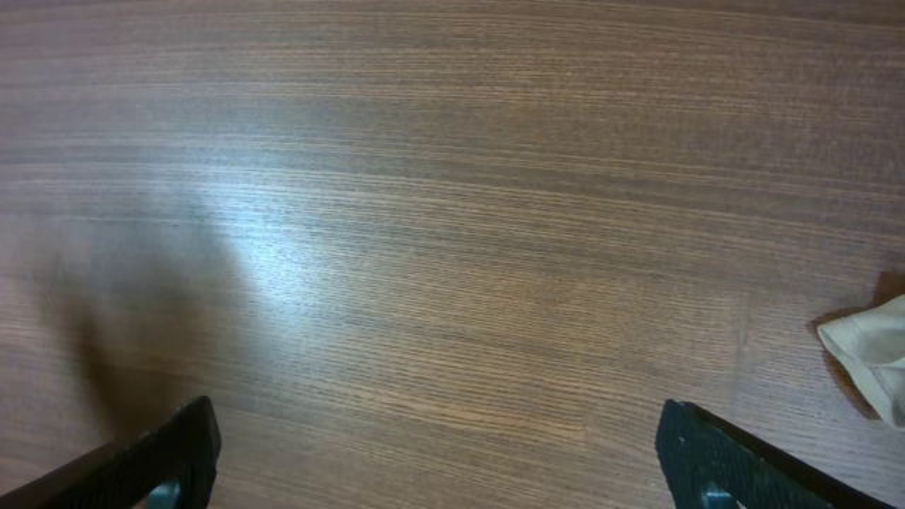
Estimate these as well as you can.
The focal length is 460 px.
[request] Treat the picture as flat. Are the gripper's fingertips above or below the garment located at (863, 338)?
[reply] Below.
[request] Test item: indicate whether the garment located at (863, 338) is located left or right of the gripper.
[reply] Right.
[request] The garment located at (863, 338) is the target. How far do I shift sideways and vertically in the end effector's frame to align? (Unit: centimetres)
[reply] Right 21.3 cm, then down 6.6 cm.
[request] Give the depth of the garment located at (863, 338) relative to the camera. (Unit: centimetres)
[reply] Approximately 23.4 cm.
